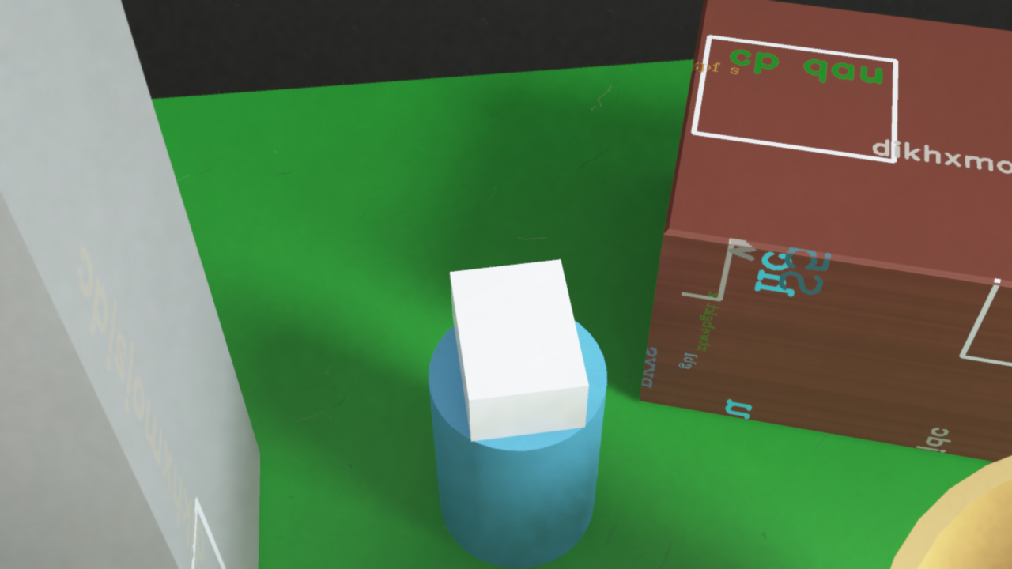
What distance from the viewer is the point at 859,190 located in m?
0.226

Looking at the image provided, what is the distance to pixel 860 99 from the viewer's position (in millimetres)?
241

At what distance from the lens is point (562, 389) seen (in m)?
0.199

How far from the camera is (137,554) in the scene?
165 mm

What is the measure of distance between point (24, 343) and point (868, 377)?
165 millimetres

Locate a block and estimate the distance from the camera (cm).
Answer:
(518, 350), 20.3 cm

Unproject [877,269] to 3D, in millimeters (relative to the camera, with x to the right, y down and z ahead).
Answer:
(65, -3, 216)

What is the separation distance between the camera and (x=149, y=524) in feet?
0.523

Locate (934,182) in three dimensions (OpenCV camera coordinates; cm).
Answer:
(7.9, -1.9, 22.7)

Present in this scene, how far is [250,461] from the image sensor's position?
0.791ft

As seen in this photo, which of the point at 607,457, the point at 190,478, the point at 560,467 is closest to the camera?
the point at 190,478

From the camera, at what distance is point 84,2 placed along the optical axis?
0.145 metres

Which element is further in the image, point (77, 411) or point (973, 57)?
point (973, 57)

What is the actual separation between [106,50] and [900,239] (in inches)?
5.42

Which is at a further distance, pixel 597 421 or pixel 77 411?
pixel 597 421

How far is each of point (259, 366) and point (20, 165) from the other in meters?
0.156

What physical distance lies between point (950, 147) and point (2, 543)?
0.176 metres

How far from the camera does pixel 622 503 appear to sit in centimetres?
24.9
